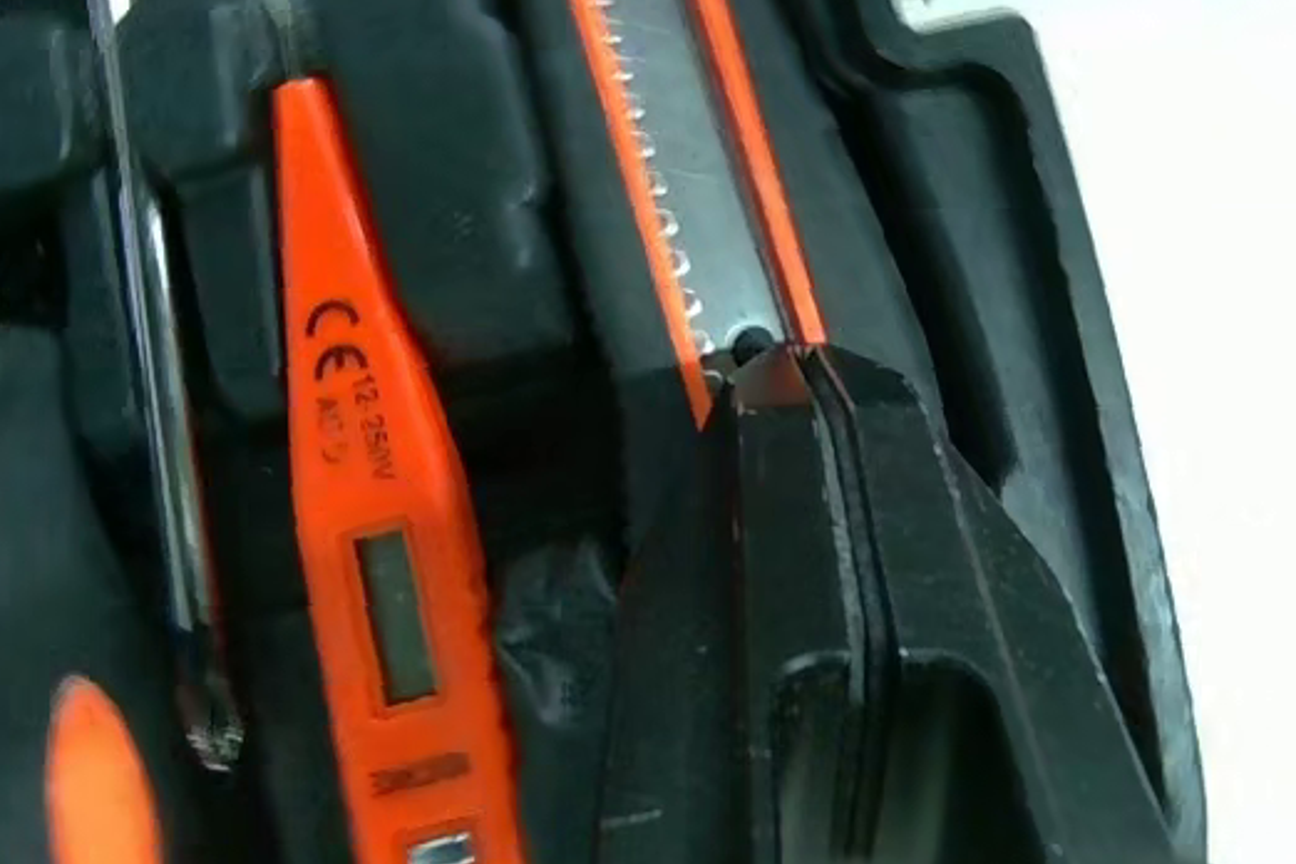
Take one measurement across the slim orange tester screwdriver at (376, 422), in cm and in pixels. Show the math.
True size ≈ 1.5 cm
Opposite edges: (292, 437), (441, 411)
Size in the image = √((441 − 292)² + (437 − 411)²) = 151 px
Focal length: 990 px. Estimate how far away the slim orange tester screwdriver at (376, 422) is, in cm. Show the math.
Distance = focal length × true size ÷ size in the image = 990 × 1.5 ÷ 151 = 9.8 cm
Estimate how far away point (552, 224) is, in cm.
10.5
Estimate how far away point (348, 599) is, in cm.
9.7
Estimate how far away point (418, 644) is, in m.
0.097
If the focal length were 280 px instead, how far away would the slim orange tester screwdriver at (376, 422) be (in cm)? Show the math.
Distance = focal length × true size ÷ size in the image = 280 × 1.5 ÷ 151 = 2.8 cm
